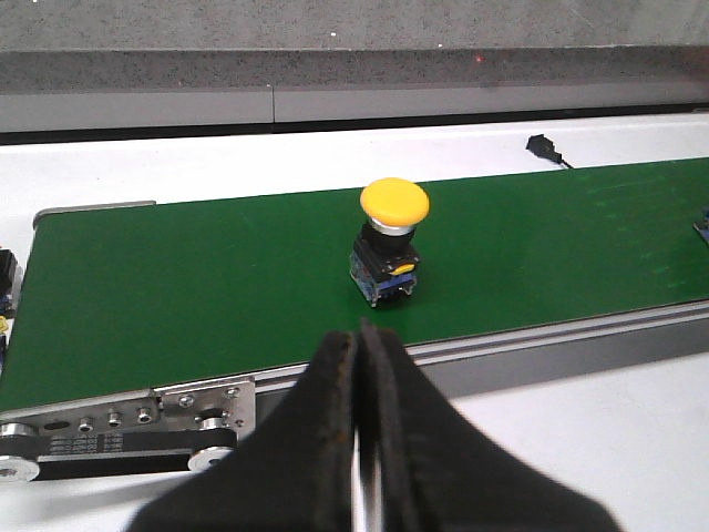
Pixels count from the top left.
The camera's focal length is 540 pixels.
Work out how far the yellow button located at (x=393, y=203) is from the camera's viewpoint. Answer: 287 millimetres
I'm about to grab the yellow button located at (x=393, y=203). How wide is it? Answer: 37 millimetres
